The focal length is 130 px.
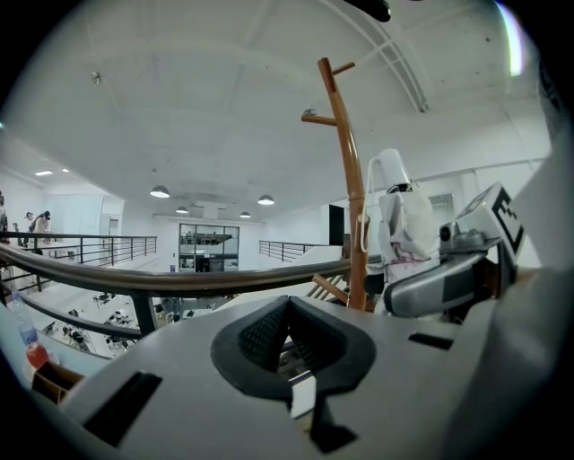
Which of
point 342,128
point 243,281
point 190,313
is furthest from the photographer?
point 190,313

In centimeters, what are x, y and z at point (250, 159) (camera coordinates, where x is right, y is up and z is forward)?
(-104.0, 200.7, 354.8)

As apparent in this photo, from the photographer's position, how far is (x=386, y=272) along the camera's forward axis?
15.4 cm

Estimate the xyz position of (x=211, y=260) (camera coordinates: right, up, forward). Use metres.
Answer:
(-3.741, -1.535, 6.100)

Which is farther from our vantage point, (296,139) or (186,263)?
(186,263)

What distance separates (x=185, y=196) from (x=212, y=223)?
1813mm

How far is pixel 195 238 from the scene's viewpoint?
233.51 inches

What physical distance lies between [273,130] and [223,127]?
3.715 feet

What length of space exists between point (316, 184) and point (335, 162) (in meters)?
0.88

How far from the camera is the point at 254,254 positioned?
22.087 feet

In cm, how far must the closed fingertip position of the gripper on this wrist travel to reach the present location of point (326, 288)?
17.5

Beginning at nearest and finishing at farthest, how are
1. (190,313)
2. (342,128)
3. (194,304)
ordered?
(342,128), (190,313), (194,304)

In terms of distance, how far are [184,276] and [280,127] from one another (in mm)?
3264

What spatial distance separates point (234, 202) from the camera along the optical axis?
6.13 metres

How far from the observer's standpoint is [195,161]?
10.874 feet

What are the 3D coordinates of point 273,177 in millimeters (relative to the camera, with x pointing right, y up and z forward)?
(-478, 1780, 4420)

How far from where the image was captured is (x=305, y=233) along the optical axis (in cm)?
480.4

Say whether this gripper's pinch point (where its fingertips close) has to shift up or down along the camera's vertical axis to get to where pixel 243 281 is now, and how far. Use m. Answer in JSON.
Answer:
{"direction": "down", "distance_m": 0.135}

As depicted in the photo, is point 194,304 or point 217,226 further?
point 217,226

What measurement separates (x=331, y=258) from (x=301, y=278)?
2595 millimetres

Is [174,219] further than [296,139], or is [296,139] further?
[174,219]

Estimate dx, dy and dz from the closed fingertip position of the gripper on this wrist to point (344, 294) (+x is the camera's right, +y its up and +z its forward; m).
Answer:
(0.107, -0.075, 0.134)

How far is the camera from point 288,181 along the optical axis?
185.37 inches

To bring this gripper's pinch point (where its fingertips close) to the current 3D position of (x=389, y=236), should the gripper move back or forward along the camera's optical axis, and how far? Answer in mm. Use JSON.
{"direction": "forward", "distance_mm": 32}

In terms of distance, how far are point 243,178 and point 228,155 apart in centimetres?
109.8

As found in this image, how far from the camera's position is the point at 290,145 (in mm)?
3076

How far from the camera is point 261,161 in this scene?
11.946 feet
